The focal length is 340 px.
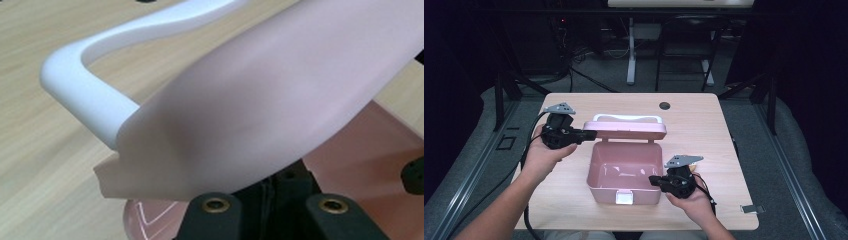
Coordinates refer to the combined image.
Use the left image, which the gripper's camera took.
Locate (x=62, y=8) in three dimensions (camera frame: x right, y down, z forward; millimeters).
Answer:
(-200, -150, 469)

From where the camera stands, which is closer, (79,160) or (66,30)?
(79,160)

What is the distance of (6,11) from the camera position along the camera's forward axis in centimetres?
44.9

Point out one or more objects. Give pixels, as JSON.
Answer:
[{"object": "lid", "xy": [300, 82]}]

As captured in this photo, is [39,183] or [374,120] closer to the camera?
[374,120]

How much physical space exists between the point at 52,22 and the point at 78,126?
0.560 ft

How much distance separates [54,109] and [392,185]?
0.351 m

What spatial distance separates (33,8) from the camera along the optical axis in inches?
18.11

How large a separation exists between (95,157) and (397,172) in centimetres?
28.9

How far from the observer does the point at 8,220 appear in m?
0.300

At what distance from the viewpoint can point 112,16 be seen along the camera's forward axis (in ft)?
1.557

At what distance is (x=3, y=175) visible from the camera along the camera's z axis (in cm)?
32.3

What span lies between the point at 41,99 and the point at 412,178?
14.54 inches

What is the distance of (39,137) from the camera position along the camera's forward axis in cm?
35.1

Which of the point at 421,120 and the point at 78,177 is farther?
the point at 421,120

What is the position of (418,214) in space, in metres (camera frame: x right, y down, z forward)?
(0.171, 0.078, 0.267)

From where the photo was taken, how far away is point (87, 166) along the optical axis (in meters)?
0.341

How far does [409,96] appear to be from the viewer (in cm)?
47.0
